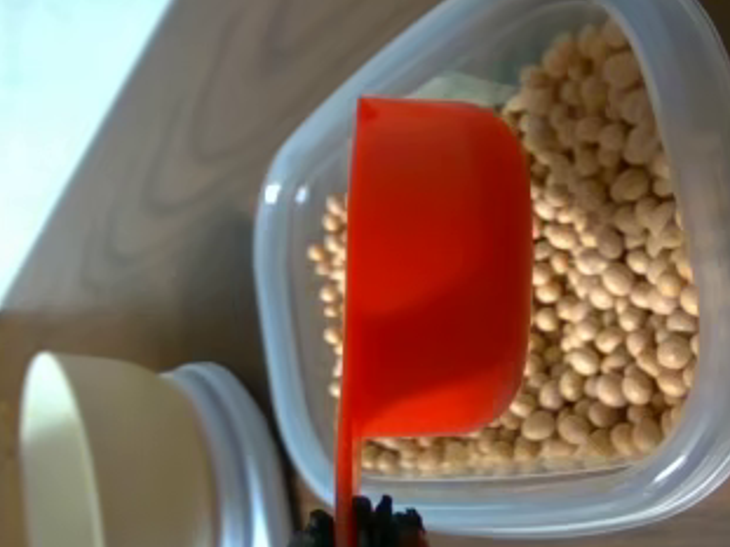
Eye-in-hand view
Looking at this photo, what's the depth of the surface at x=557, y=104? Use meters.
0.181 m
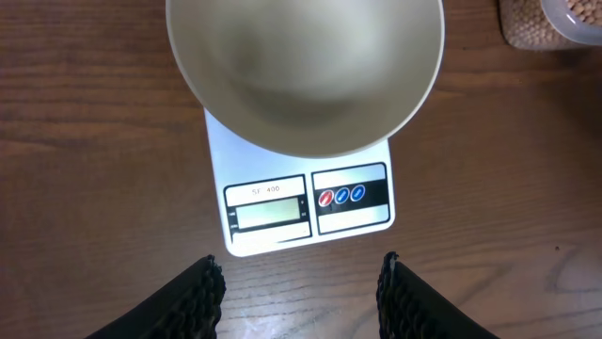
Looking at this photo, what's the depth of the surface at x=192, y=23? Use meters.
0.187 m
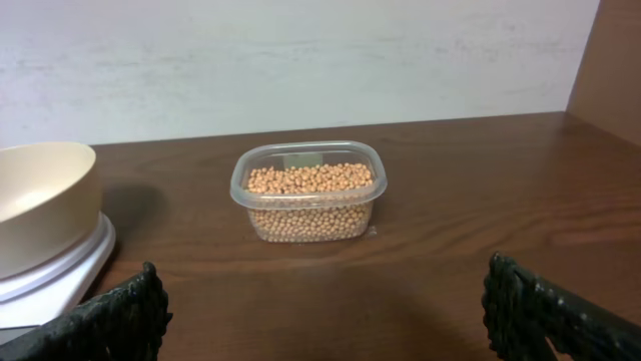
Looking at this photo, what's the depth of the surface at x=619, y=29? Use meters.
0.531 m
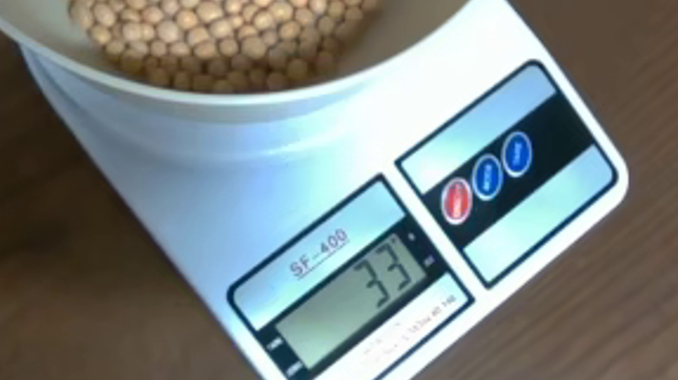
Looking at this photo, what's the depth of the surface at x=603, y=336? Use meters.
0.281 m
